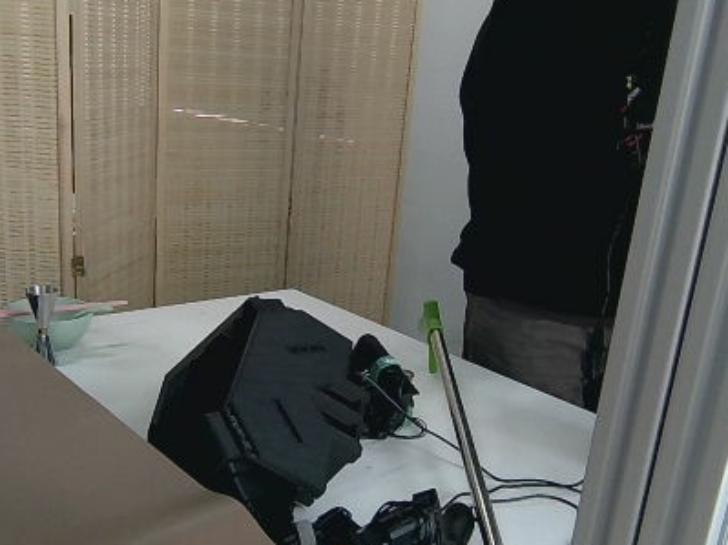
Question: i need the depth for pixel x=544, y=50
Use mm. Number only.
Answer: 1256

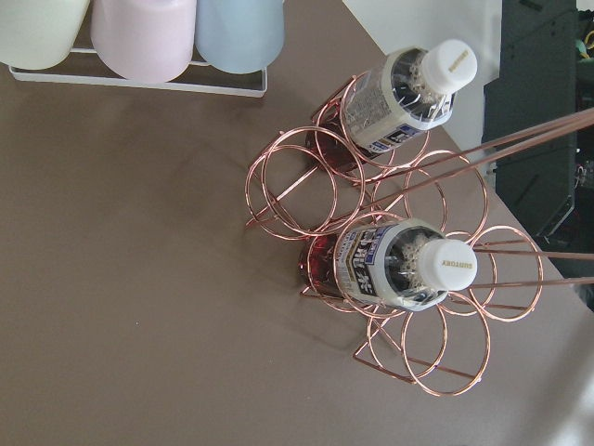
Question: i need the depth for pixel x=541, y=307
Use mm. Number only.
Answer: 546

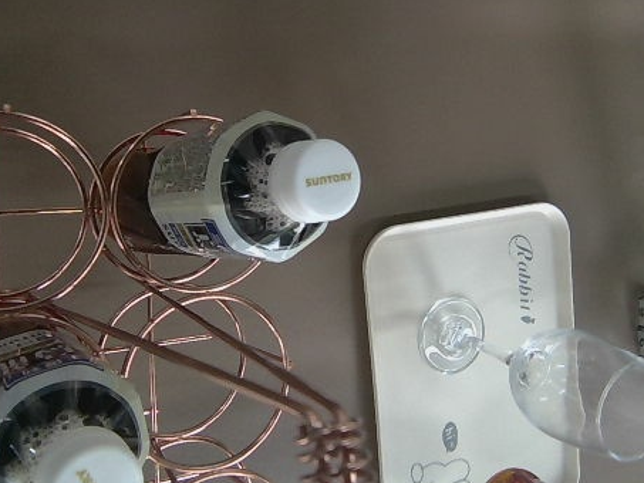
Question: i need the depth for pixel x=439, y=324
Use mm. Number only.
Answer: 600

